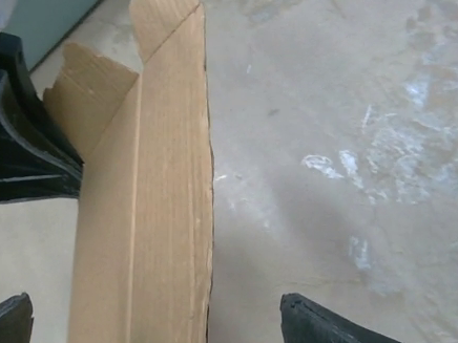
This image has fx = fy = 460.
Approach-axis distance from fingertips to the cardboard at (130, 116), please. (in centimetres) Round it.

12

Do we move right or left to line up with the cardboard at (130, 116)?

left

